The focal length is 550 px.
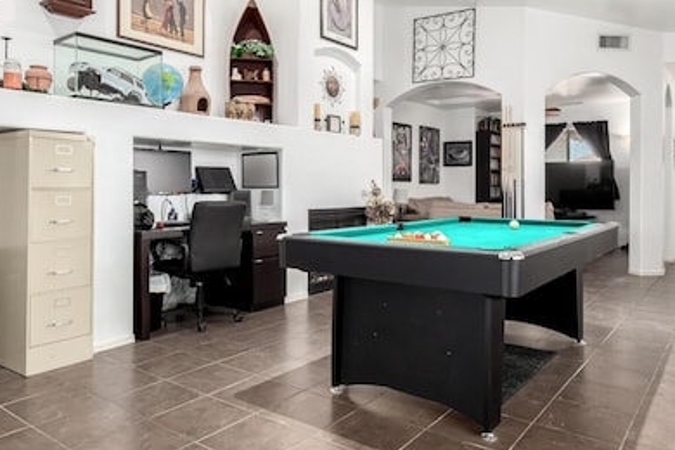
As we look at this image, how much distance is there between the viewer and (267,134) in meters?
5.03

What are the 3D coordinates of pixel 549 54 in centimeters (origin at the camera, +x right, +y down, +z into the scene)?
(271, -220, 693)

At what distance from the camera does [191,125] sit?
437 cm

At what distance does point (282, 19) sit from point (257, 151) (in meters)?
1.40

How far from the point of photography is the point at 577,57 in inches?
277

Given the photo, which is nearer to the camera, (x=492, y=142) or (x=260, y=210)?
(x=260, y=210)

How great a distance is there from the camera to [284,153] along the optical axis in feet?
17.1

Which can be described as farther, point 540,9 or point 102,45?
point 540,9

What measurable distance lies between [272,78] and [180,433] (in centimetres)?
386

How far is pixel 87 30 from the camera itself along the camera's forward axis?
4125 millimetres

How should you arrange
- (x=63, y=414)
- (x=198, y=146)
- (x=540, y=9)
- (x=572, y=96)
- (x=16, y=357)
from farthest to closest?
(x=572, y=96) → (x=540, y=9) → (x=198, y=146) → (x=16, y=357) → (x=63, y=414)

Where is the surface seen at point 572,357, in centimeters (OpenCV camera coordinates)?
(156, 87, 377)

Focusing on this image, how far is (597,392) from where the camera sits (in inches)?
124

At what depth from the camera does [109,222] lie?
12.6 ft

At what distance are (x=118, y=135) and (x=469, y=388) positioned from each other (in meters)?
2.88

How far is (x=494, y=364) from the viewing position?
8.37 feet

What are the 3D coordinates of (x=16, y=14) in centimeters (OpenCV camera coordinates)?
(-227, -149, 368)

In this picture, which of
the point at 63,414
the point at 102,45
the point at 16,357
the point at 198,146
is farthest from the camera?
the point at 198,146

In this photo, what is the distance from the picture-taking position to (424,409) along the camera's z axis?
2888 millimetres

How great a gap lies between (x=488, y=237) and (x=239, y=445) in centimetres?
184

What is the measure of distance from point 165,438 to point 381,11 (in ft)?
21.7

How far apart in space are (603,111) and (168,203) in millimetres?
8945

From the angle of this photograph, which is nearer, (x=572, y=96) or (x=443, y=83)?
(x=443, y=83)
